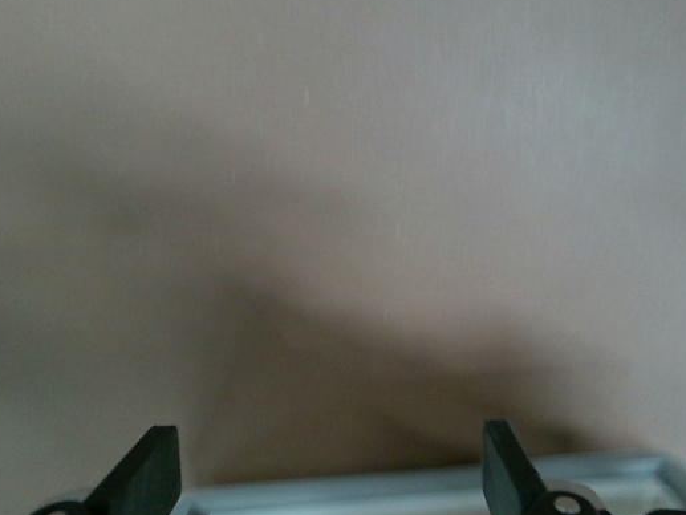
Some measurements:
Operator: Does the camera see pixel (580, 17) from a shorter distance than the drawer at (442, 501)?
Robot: Yes.
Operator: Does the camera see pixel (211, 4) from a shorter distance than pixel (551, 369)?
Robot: Yes.
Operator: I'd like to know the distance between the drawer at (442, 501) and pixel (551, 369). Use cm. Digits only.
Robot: 9
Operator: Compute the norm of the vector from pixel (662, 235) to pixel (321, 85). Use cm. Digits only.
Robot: 19
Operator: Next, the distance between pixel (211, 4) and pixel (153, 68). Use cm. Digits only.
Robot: 4
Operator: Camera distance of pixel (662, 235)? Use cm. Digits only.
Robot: 26
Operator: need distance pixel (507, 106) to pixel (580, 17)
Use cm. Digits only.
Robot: 5
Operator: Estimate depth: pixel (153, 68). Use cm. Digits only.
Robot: 24
